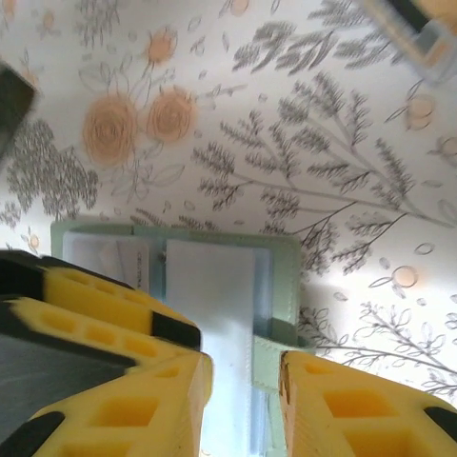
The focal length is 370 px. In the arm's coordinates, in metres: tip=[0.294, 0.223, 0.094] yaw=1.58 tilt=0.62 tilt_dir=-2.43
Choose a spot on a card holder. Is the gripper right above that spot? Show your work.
Card holder: at (215, 276)
Spot straight below the gripper: (316, 308)
Offset right in the picture ≈ -0.038 m
Offset up in the picture ≈ 0.015 m
Picture right, in the arm's axes = (cos(yaw), sin(yaw)) = (cos(1.58), sin(1.58)) = (-0.009, 1.000)
Picture up, in the arm's axes = (-sin(yaw), cos(yaw)) = (-1.000, -0.009)
Move = offset right · picture right + offset up · picture up = -0.038 · (-0.009, 1.000) + 0.015 · (-1.000, -0.009) = (-0.015, -0.038) m
Goal = tip + move = (0.294, 0.223) + (-0.015, -0.038) = (0.279, 0.185) m
Length of the move = √((-0.015)² + (-0.038)²) = 0.041 m
Lined up (within 0.02 m)? 0.041 ≥ 0.02, so no
